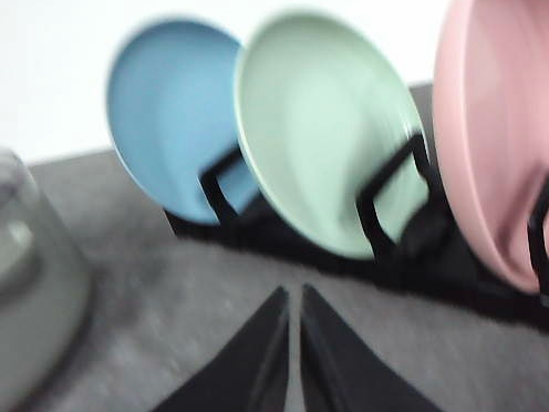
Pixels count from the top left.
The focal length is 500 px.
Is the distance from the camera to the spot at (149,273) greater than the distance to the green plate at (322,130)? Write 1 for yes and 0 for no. 1
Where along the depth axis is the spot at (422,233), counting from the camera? 38.3 cm.
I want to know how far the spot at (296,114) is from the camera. 39.0 cm.
